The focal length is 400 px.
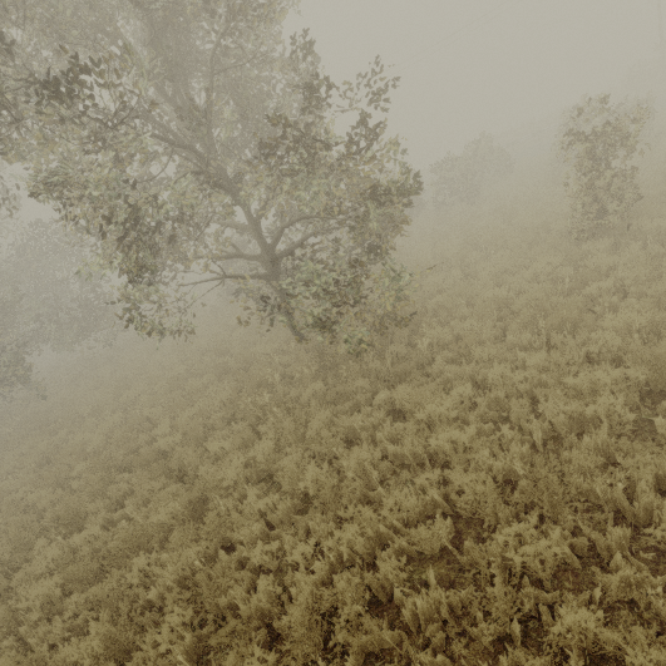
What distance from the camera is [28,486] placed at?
10.3 metres

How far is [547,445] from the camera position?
5164mm

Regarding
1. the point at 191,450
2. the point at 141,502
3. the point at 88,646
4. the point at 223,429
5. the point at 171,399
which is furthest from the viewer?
the point at 171,399

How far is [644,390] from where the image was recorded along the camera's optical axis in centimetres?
494

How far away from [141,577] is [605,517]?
6.49 metres

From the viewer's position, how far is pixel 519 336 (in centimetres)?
746

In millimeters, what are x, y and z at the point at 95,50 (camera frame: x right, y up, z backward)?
(-4394, 5226, -8019)

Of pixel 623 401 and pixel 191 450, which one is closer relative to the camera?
pixel 623 401

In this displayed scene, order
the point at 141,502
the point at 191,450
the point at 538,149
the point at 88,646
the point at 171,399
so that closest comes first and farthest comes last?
the point at 88,646 < the point at 141,502 < the point at 191,450 < the point at 171,399 < the point at 538,149

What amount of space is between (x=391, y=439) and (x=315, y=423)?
139cm

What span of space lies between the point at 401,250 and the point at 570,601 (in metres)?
15.1

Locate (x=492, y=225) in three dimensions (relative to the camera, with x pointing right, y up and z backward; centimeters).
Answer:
(602, 401, -1514)

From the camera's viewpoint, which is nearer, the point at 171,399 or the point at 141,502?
the point at 141,502

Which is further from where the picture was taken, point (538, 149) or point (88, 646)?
point (538, 149)

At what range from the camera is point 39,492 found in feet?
31.9

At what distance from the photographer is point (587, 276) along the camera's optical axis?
802 cm

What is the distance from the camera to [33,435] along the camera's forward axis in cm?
1485

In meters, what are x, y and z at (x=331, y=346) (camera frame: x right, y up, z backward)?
(-0.01, -0.36, -9.80)

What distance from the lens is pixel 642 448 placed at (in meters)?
4.17

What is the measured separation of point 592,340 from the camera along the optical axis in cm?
643

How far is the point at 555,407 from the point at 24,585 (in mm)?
8855
